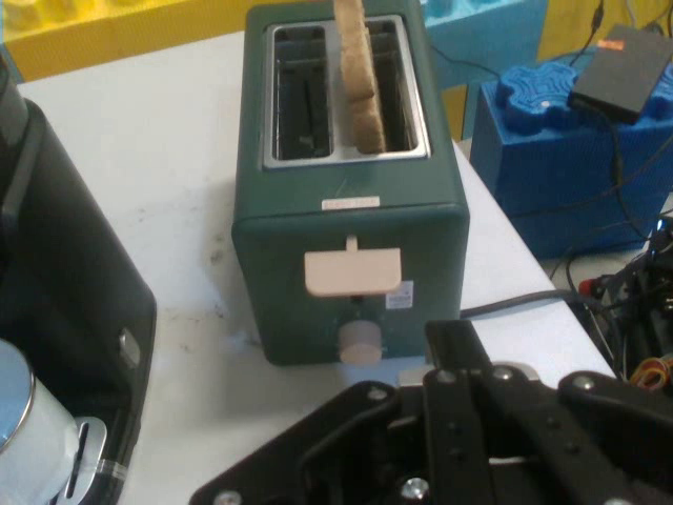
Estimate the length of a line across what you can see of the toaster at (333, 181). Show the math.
Actual span ≈ 12.1 cm
Opposite edges: (236, 185), (461, 178)
Span in pixels = √((461 − 236)² + (185 − 178)²) = 225 px
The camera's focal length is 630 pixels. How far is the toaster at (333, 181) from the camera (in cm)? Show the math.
Distance from the camera = focal length × actual span / span in pixels = 630 × 12.1 / 225 = 33.9 cm
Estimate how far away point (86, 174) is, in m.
0.581
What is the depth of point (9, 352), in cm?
34.6
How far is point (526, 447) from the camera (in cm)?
11.5
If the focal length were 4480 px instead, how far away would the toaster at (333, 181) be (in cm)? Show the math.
Distance from the camera = focal length × actual span / span in pixels = 4480 × 12.1 / 225 = 240.9 cm
